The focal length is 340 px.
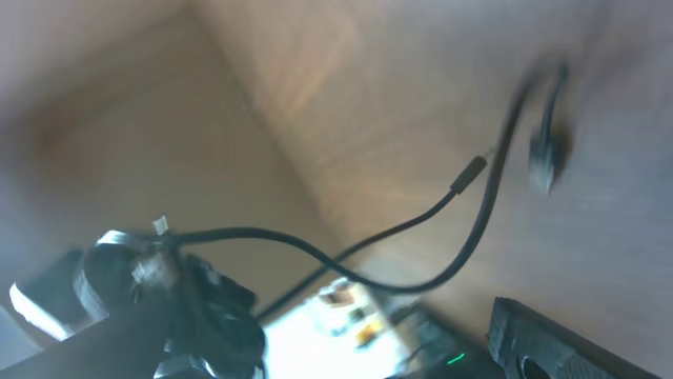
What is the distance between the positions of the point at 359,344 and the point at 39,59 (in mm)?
2356

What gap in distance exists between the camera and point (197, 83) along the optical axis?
81.9cm

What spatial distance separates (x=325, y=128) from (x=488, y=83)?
0.939 feet

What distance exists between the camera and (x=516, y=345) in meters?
0.08

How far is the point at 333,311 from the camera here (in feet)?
7.76

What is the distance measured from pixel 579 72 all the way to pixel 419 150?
14.3cm

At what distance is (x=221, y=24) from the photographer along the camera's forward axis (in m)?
0.60

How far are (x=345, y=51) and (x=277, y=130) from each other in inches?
18.46

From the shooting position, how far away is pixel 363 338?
2423mm

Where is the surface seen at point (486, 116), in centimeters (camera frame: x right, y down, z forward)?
(8.4, -3.9, 18.6)

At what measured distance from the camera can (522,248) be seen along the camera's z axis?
23.0cm

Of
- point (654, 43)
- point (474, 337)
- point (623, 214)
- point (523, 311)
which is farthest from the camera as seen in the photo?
point (474, 337)

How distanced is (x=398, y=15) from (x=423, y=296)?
428 mm

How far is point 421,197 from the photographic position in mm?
317

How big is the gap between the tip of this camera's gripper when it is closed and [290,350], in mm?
2508

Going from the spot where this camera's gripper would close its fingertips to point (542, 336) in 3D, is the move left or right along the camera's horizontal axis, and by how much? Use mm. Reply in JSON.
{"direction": "right", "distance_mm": 46}

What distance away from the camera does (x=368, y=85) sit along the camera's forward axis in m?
0.28

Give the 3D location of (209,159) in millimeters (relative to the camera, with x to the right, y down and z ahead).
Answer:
(-301, -71, 831)

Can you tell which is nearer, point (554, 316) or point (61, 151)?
point (554, 316)

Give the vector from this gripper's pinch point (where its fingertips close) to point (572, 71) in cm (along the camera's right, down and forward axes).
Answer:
(9.4, -8.1, 3.7)

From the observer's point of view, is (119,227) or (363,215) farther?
(119,227)

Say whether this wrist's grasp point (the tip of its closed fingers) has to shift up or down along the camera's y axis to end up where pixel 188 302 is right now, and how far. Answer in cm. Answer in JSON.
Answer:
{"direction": "down", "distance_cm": 2.3}

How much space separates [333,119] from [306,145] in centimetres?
19.7

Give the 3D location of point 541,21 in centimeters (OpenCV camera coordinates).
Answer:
(8.1, -6.5, 13.1)

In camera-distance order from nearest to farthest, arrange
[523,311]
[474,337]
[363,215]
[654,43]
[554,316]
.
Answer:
[523,311], [654,43], [554,316], [474,337], [363,215]

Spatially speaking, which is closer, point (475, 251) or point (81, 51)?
point (475, 251)

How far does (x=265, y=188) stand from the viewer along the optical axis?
86.5 cm
